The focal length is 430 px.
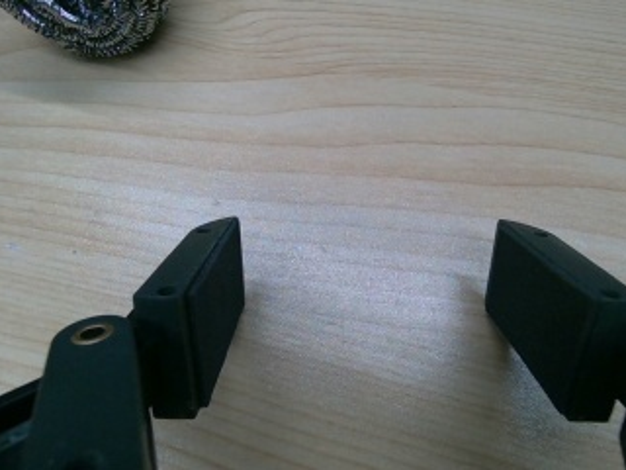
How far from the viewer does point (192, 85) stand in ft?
0.47

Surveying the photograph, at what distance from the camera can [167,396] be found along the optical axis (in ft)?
0.23

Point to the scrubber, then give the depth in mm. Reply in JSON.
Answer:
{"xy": [85, 22], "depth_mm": 128}

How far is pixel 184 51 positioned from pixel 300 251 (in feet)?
0.30

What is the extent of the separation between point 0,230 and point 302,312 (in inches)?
3.40

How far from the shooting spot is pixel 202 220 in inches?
4.65

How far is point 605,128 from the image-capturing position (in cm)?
13.0

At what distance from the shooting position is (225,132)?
0.437 feet

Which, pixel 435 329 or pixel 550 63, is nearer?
pixel 435 329

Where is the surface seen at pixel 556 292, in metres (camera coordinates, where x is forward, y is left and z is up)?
(0.070, -0.041, -0.010)

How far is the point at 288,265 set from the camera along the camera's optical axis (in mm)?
111

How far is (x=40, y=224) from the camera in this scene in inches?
4.70

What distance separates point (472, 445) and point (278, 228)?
70 mm

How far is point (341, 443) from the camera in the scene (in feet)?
0.30

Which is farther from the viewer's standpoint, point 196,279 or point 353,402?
point 353,402

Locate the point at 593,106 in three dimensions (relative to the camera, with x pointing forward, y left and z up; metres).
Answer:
(0.135, -0.092, 0.042)

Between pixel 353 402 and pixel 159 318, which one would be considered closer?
pixel 159 318

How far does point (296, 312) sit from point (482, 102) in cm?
9.2
